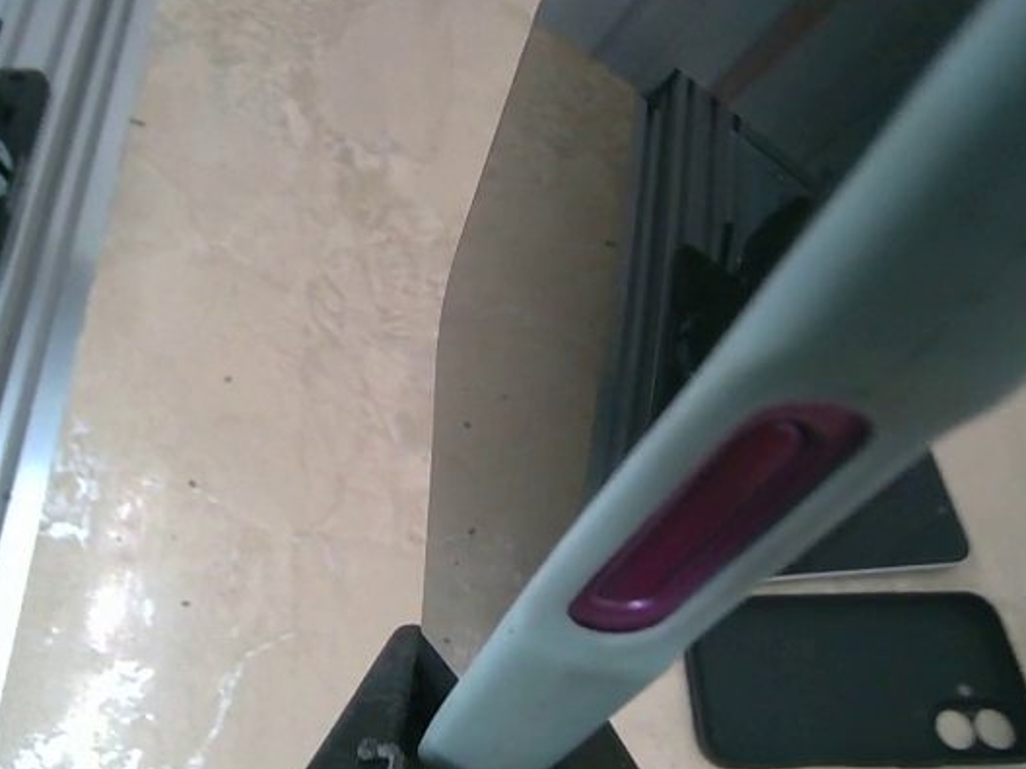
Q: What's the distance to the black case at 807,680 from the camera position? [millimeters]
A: I'd estimate 341 mm.
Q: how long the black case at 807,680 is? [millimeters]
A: It's 151 mm long.
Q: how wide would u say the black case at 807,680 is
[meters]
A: My estimate is 0.074 m.
